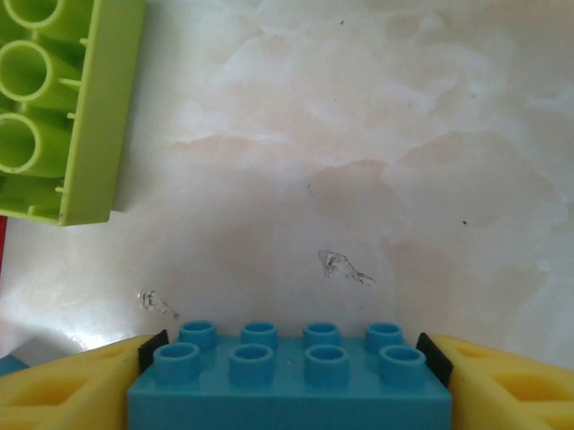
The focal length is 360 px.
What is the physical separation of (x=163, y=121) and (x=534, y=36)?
0.103 meters

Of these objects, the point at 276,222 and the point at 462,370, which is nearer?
the point at 462,370

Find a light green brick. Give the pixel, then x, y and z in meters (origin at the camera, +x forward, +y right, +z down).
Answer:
(62, 105), at (0.084, -0.053, -0.026)

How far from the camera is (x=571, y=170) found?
0.096 metres

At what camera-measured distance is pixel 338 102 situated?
0.097 m

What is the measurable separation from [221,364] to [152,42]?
0.086 meters

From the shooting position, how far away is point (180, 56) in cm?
9.8

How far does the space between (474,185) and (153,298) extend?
9.4 centimetres

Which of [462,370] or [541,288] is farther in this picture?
[541,288]

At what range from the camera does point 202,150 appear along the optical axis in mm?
99

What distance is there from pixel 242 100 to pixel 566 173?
0.091 meters

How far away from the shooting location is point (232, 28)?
98 millimetres

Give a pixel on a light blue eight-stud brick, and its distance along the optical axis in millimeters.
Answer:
(289,386), 71 millimeters

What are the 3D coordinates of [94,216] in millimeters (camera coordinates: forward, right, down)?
(89, -48, 0)

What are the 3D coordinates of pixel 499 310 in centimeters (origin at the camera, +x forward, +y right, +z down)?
(9.8, 5.9, 2.7)

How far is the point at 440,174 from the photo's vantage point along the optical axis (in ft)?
0.319

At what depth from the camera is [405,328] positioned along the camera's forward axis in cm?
9.9

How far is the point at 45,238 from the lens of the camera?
101 mm
